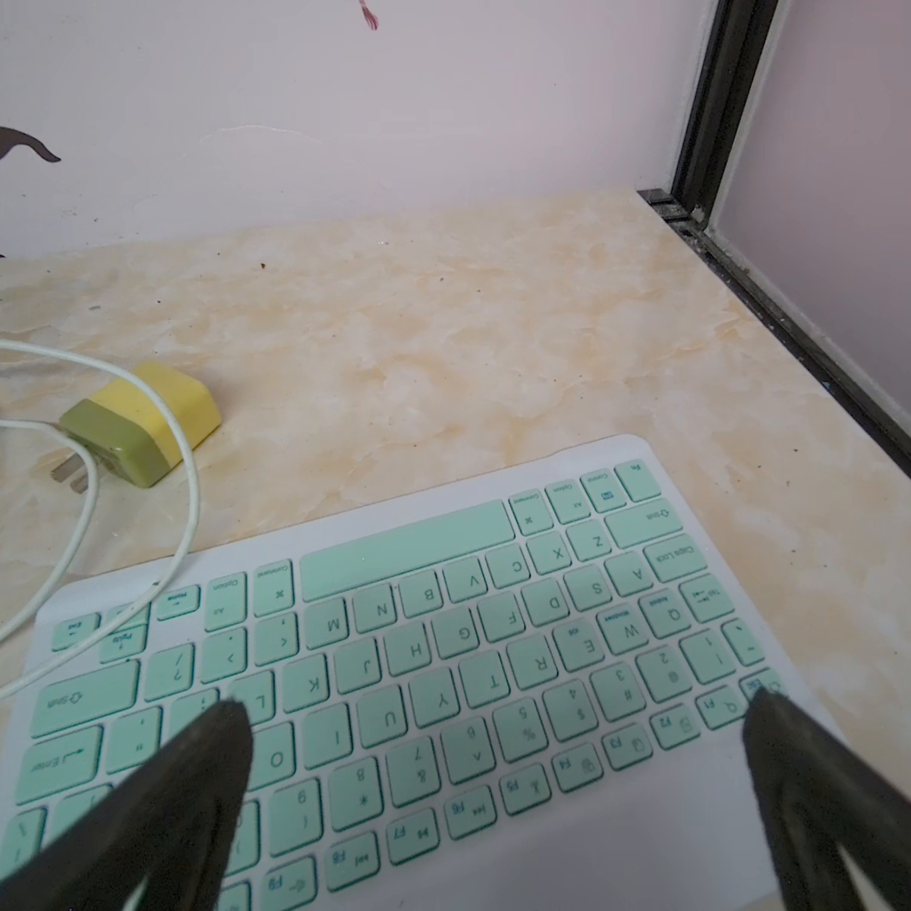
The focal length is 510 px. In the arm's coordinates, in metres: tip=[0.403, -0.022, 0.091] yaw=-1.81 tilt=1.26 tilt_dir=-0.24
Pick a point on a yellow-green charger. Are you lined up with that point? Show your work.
Yellow-green charger: at (140, 430)
Spot straight below the gripper: (500, 826)
Offset right in the picture ≈ -0.155 m
Offset up in the picture ≈ 0.125 m
Picture right, in the arm's axes = (cos(yaw), sin(yaw)) = (cos(-1.81), sin(-1.81)) = (-0.237, -0.972)
Picture up, in the arm's axes = (-sin(yaw), cos(yaw)) = (0.972, -0.237)
Move = offset right · picture right + offset up · picture up = -0.155 · (-0.237, -0.972) + 0.125 · (0.972, -0.237) = (0.158, 0.121) m
Goal = tip + move = (0.403, -0.022) + (0.158, 0.121) = (0.561, 0.099) m
Length of the move = √(0.158² + 0.121²) = 0.199 m
Lined up (within 0.02 m)? 0.199 ≥ 0.02, so no
